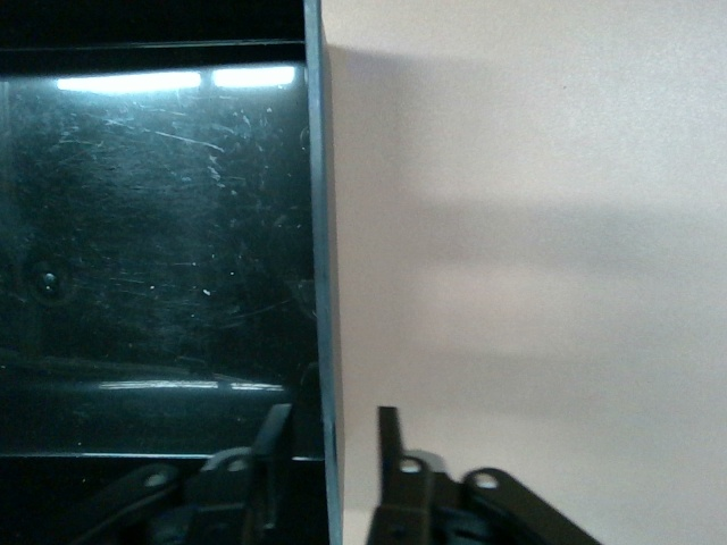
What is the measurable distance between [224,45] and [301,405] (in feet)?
0.610

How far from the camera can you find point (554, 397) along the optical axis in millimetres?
241

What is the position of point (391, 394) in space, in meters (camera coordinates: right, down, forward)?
(0.014, 0.067, 0.244)

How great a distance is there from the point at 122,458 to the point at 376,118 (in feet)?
0.795

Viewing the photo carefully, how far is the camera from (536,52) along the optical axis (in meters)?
0.194

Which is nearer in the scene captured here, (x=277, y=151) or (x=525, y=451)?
(x=277, y=151)

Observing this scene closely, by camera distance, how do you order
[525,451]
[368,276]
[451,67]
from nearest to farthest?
[451,67], [368,276], [525,451]

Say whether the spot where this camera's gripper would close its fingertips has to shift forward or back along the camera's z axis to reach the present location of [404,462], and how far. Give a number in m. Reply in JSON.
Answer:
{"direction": "back", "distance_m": 0.046}

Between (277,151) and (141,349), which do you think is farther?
(141,349)

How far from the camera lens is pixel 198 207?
0.217 meters

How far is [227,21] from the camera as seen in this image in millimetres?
180

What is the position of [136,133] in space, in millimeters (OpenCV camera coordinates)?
(-110, -67, 208)

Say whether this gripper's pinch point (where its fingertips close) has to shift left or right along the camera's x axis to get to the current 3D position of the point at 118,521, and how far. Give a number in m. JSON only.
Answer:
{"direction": "left", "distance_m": 0.044}

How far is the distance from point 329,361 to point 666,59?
19.7 cm

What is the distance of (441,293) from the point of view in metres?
0.227

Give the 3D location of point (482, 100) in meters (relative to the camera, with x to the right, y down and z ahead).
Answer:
(0.053, -0.080, 0.200)

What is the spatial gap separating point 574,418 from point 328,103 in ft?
0.696

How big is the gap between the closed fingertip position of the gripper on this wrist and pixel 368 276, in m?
0.086

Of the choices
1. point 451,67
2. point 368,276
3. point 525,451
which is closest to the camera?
point 451,67

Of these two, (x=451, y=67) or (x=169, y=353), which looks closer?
(x=451, y=67)

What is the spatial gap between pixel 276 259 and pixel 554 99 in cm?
15.2

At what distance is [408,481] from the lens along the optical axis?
0.110 meters

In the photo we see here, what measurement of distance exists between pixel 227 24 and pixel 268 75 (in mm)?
26

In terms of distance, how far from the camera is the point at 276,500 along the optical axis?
0.136 m

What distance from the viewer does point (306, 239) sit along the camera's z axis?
0.723 feet

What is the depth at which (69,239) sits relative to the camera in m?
0.224

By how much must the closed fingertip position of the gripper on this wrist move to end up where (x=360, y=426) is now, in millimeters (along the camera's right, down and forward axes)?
(8, 27, 86)
